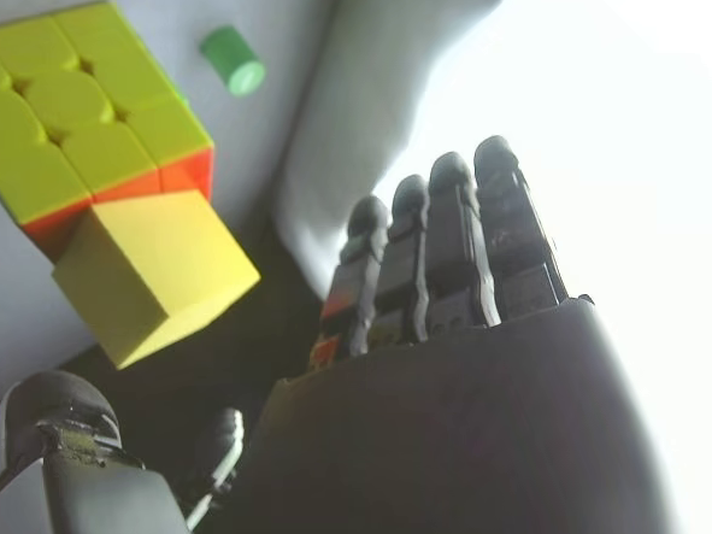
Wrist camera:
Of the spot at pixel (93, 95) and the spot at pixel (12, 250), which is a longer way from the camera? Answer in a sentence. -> In terms of distance to the camera, between the spot at pixel (93, 95) and the spot at pixel (12, 250) the larger belongs to the spot at pixel (12, 250).
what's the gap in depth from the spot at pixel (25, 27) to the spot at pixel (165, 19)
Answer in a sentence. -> Relative to the spot at pixel (25, 27), the spot at pixel (165, 19) is further back by 4.5 centimetres.
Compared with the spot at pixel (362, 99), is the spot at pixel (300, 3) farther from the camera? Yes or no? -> No.
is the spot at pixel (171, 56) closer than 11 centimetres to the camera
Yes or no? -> No.
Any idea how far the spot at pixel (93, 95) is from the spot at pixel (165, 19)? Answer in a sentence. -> The 3D distance between the spot at pixel (93, 95) and the spot at pixel (165, 19) comes to 7.0 centimetres.
